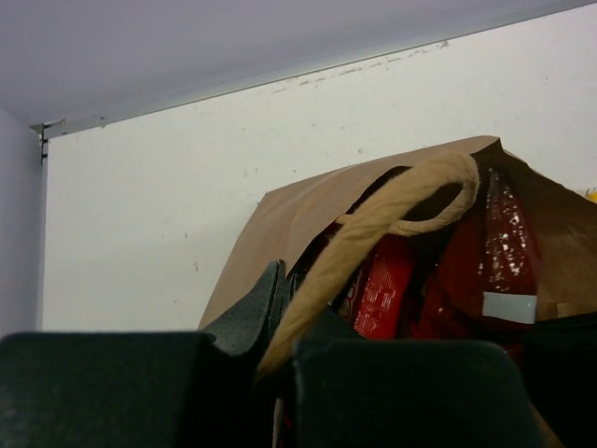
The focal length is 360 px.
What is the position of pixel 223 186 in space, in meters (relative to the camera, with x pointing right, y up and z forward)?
(-0.115, 0.058, 0.518)

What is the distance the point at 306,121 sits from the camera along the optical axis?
21.46 inches

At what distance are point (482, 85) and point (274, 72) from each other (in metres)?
0.321

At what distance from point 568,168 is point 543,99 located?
0.115 meters

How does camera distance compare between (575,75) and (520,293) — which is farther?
(575,75)

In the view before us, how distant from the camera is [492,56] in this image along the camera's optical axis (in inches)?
21.99

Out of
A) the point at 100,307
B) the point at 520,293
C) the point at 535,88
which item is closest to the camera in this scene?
the point at 520,293

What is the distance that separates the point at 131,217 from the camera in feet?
1.685

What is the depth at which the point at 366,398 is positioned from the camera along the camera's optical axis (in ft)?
0.110

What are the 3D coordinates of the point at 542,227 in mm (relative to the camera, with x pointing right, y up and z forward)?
(155, 0, 234)

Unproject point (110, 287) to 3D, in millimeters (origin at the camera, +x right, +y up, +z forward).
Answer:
(-257, -80, 479)

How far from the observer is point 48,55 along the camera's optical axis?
49.1 centimetres

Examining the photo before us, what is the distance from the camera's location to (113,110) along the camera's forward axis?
0.587 m

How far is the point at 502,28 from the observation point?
57.7 cm

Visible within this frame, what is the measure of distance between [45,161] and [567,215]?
0.673 meters

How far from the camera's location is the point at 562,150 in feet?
1.615

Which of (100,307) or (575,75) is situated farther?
(575,75)

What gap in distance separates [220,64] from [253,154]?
164mm

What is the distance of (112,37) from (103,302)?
14.08 inches

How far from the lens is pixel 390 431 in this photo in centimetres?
3.2

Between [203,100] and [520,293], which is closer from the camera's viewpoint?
[520,293]

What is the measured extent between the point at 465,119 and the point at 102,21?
51.2 cm

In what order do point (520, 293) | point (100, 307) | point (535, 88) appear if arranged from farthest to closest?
1. point (535, 88)
2. point (100, 307)
3. point (520, 293)
